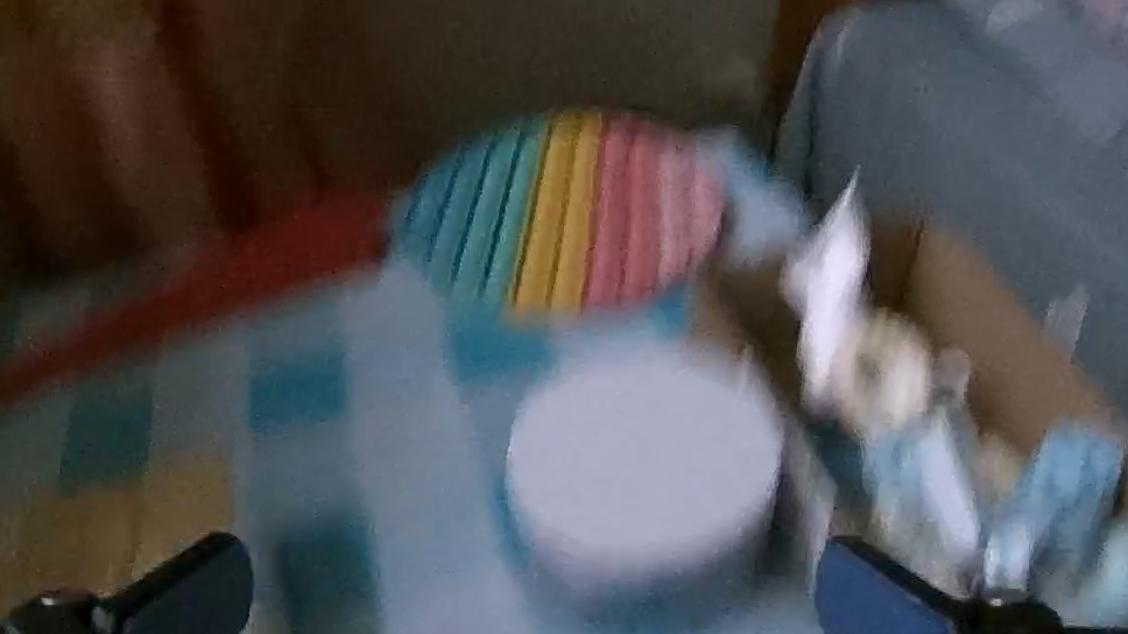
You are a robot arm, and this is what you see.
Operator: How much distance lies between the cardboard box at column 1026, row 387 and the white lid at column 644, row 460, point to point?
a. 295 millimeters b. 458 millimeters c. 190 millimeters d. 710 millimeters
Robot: c.
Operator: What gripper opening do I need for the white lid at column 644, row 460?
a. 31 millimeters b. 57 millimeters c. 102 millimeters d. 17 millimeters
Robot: c.
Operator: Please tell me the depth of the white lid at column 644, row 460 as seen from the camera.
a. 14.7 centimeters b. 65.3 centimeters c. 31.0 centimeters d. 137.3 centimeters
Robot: c.
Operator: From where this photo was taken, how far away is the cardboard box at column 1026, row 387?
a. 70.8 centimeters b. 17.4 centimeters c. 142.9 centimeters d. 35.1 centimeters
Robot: d.
